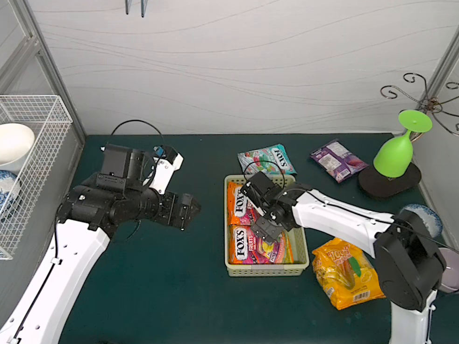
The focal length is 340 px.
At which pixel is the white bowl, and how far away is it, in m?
(2, 145), 0.777 m
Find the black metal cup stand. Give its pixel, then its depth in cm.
(415, 88), 92.2 cm
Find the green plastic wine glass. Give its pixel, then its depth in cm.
(393, 159), 87.3 cm
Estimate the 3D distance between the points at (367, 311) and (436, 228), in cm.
33.0
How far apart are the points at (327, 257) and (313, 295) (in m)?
0.104
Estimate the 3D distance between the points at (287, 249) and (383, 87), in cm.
50.0
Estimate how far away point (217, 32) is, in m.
0.976
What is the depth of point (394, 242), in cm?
50.0
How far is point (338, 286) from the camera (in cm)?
85.1
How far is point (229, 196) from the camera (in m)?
1.002
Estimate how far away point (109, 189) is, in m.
0.550
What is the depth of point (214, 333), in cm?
82.4
